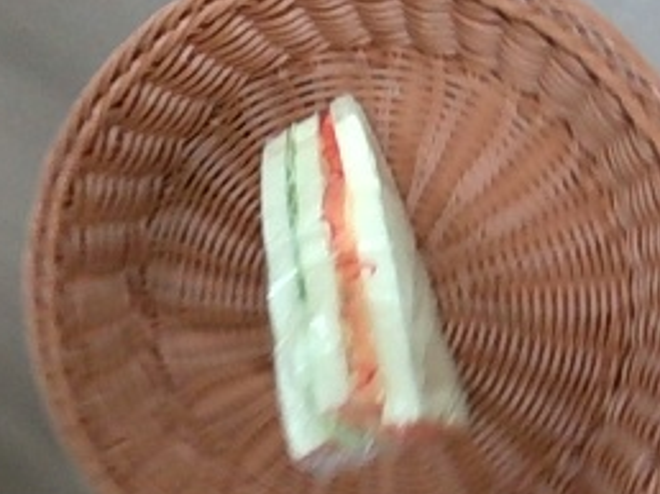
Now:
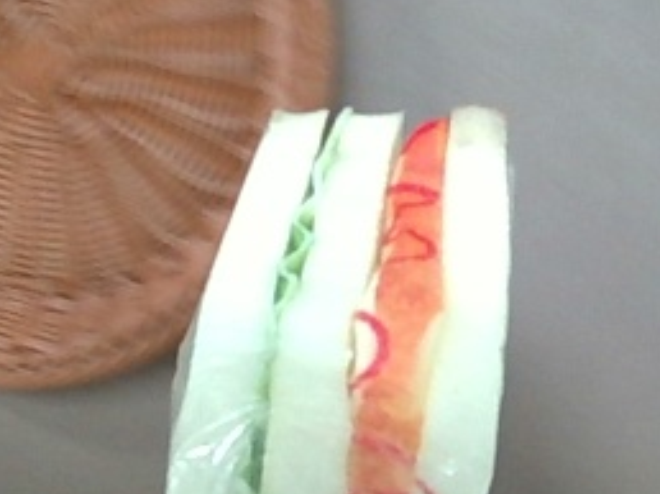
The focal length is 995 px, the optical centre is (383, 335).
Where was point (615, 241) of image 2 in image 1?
out of view
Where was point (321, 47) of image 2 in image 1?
out of view
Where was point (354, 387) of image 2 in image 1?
out of view
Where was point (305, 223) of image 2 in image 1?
out of view
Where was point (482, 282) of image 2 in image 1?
out of view
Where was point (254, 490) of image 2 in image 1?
out of view
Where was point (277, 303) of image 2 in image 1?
out of view
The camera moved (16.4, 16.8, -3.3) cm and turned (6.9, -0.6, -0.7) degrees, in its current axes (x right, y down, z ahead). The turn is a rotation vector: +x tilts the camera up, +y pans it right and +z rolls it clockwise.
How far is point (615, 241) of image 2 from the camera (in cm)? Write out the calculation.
Match in image 1: out of view, so can't triangulate
Depth: about 45.6 cm
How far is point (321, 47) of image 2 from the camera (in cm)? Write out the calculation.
Match in image 1: out of view, so can't triangulate
Depth: about 40.8 cm
